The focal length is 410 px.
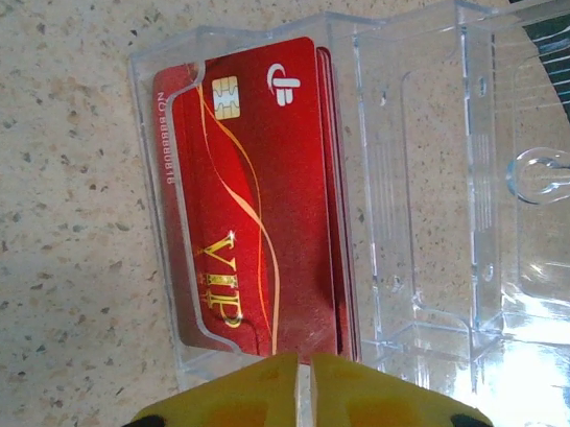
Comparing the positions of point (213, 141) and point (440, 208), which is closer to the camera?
point (213, 141)

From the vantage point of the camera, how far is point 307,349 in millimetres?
111

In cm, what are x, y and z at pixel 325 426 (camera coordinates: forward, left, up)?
(6.0, -0.6, -3.2)

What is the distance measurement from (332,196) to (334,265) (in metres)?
0.02

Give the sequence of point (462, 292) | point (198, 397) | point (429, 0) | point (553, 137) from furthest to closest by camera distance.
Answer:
point (553, 137) → point (462, 292) → point (429, 0) → point (198, 397)

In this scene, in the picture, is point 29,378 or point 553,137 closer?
point 29,378

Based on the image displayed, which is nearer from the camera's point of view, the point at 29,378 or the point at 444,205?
the point at 29,378

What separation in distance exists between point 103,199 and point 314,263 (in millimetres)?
64

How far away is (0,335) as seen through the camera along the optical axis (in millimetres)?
104

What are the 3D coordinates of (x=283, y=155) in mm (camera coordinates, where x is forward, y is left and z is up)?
(106, 0, 15)

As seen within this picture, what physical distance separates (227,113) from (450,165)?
190 millimetres

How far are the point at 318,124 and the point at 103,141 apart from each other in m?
0.06

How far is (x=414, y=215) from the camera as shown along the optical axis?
23.1 centimetres

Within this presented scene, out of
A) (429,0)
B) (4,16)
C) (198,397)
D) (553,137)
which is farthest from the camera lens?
(553,137)

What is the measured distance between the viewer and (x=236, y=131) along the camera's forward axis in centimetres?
11.2

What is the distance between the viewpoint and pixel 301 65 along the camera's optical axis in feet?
0.33

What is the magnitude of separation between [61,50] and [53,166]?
0.103 ft

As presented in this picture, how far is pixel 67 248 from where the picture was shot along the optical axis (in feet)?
0.37

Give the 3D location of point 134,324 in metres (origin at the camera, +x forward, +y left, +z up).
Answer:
(0.127, 0.047, -0.034)

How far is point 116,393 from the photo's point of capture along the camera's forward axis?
12.4cm

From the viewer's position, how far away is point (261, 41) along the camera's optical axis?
6.04 inches

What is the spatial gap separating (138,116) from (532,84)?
35.8 cm

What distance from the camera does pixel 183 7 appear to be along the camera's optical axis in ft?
0.44
